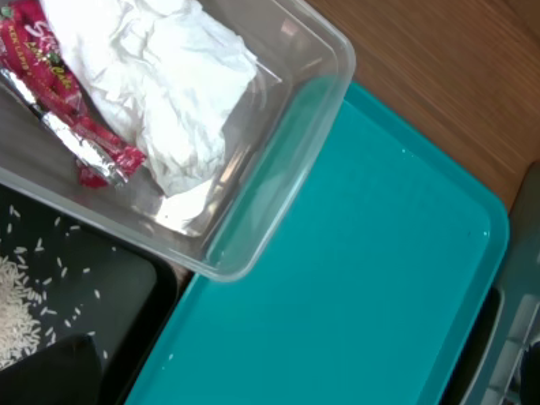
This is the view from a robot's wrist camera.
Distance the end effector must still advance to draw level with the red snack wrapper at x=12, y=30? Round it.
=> 9 in
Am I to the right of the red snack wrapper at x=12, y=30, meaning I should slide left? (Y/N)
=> Y
